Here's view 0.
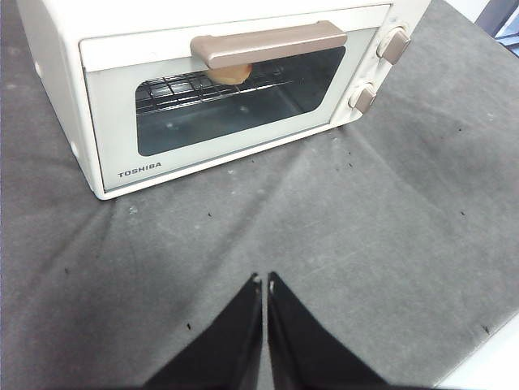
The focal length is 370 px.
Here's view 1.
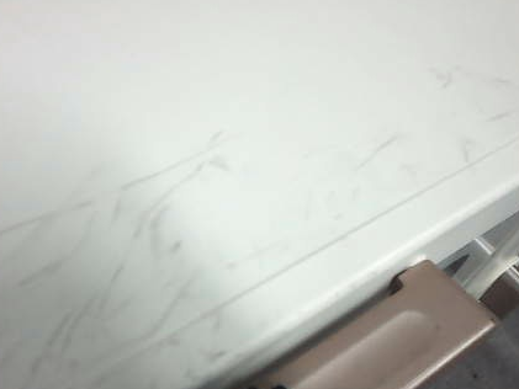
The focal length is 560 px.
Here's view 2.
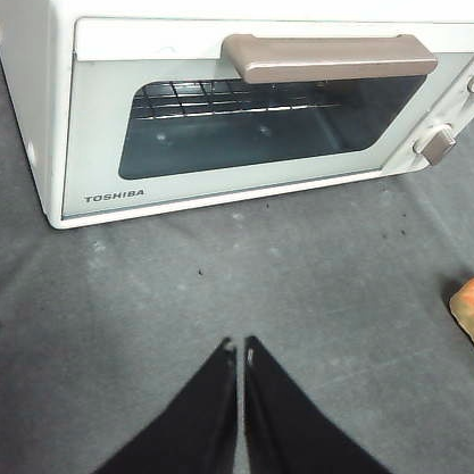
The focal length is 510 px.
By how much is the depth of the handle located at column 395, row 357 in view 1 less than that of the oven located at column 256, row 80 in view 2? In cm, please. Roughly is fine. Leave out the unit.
12
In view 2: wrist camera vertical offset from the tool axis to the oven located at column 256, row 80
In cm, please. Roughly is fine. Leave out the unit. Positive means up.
5
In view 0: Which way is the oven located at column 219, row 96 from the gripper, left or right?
left
